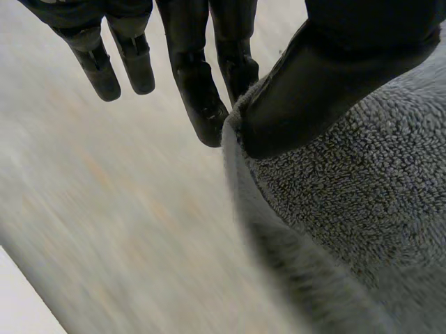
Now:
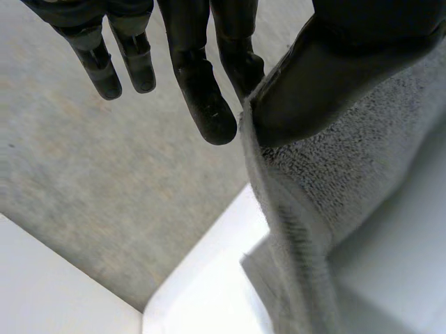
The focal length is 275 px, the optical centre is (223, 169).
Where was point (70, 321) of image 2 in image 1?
out of view
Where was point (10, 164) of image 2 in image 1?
[93, 275]
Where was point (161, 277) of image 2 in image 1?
out of view
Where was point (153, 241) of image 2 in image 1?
out of view
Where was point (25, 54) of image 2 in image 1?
[130, 157]
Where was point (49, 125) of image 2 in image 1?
[139, 233]
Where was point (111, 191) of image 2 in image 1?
[195, 321]
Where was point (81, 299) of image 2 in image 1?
out of view
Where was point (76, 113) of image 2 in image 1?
[169, 221]
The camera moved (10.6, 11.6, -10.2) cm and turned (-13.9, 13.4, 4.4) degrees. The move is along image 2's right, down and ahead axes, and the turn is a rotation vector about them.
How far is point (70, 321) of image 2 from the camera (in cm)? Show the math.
Match in image 1: out of view, so can't triangulate
Estimated depth ≈ 46.4 cm
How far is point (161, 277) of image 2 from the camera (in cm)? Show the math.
Match in image 1: out of view, so can't triangulate
Estimated depth ≈ 68.9 cm
